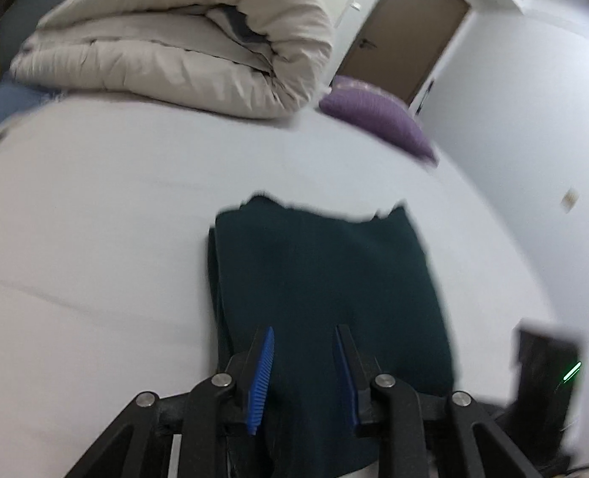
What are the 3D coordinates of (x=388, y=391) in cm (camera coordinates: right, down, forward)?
(2.9, 4.6, 6.4)

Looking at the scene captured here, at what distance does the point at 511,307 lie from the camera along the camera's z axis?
1.254ft

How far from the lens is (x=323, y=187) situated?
14.41 inches

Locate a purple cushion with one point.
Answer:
[378, 115]

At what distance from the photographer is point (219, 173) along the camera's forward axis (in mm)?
299

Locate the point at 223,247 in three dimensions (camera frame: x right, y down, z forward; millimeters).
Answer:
(-54, 6, 192)

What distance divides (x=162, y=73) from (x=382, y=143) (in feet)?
1.996

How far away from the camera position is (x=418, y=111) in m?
2.256

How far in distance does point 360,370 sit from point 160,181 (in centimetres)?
27.0

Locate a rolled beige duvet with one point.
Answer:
(184, 43)

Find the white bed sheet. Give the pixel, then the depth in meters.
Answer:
(91, 233), 0.177 meters

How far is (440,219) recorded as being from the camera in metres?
0.487

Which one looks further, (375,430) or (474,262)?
(474,262)

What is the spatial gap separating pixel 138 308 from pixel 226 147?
0.867 ft

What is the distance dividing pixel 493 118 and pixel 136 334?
2.206m

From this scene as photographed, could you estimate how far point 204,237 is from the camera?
0.225 m

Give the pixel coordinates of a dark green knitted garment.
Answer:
(323,293)

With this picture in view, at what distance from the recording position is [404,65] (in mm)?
1996

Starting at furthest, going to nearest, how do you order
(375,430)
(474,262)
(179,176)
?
(474,262), (179,176), (375,430)

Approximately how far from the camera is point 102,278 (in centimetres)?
15.8

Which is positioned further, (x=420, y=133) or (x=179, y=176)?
(x=420, y=133)
